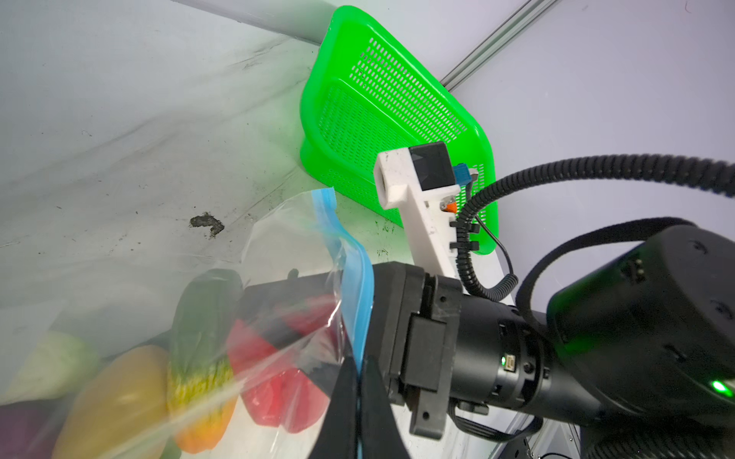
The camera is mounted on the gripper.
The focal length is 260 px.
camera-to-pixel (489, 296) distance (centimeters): 17.4
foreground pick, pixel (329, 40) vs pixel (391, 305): pixel (391, 305)
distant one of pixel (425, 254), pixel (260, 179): pixel (260, 179)
